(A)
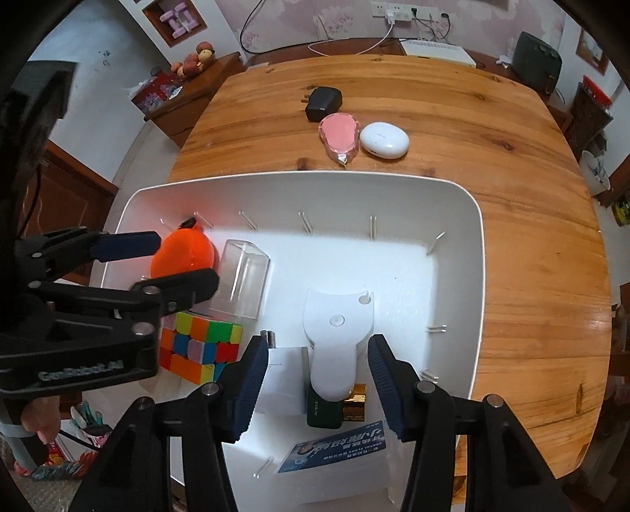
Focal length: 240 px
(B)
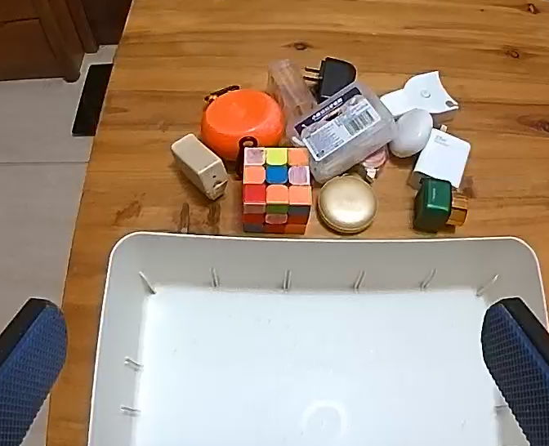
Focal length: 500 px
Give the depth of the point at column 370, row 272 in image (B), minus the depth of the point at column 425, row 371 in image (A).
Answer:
218 mm
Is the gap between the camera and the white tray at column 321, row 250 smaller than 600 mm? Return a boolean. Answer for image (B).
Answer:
True
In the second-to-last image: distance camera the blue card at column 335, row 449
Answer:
143 mm
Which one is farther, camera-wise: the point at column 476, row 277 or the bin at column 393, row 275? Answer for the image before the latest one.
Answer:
The bin at column 393, row 275
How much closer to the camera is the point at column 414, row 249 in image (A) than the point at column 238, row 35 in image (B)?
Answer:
345 mm
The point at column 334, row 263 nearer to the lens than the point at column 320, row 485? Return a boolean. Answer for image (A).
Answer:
False
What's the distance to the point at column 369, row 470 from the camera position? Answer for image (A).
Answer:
116 mm
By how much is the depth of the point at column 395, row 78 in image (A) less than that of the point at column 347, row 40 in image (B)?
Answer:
281 mm
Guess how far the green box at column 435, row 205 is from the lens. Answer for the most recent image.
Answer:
415 mm
